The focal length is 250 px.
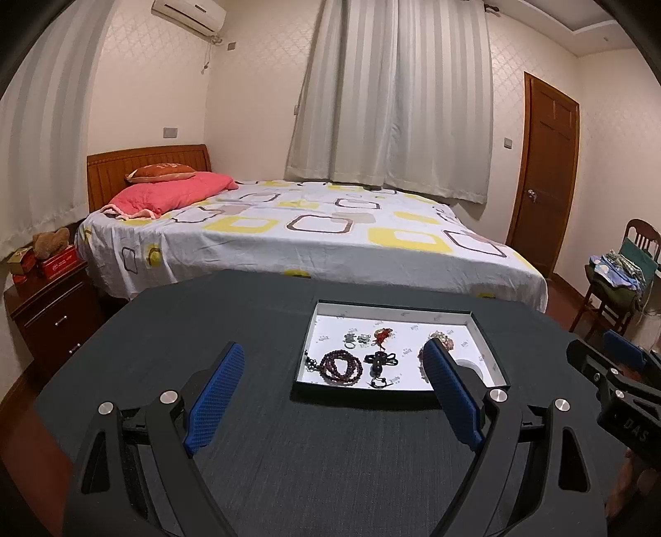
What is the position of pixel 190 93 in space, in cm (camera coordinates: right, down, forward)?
(-123.1, -156.4, 148.4)

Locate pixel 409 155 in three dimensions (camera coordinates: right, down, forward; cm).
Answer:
(57.6, -92.5, 171.8)

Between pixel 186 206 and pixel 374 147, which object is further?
pixel 374 147

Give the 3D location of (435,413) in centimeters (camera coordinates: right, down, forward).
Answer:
(14.3, 19.3, 29.8)

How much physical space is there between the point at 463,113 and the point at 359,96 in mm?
839

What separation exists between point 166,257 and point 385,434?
0.848m

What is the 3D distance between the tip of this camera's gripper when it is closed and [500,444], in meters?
0.096

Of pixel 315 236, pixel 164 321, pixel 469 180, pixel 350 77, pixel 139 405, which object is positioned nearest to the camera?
pixel 139 405

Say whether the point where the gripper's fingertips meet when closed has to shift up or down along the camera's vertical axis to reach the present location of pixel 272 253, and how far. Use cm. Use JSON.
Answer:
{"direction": "up", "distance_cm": 10.2}

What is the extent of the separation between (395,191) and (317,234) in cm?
133.5

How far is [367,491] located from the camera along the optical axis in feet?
0.659

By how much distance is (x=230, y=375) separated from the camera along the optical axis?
0.319ft

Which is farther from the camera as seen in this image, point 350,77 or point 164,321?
point 350,77

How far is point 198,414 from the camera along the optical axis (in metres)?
0.066

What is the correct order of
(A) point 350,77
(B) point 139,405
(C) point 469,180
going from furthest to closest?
(C) point 469,180 → (A) point 350,77 → (B) point 139,405

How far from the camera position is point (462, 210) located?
191.3 cm

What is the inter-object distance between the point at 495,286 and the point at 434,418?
533mm

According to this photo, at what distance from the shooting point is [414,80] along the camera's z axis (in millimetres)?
1445

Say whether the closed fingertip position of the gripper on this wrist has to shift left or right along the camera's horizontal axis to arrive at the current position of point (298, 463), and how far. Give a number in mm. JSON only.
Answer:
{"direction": "left", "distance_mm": 41}

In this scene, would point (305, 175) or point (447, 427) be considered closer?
point (447, 427)

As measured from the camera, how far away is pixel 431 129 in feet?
5.252

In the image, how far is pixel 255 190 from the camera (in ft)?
5.254

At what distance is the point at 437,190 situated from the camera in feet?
5.895

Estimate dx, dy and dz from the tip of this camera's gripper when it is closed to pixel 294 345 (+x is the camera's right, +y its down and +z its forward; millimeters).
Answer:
(-67, 84, 294)

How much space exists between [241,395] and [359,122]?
1.932 metres

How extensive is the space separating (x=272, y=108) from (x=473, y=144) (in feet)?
5.530

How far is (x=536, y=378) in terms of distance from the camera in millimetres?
336
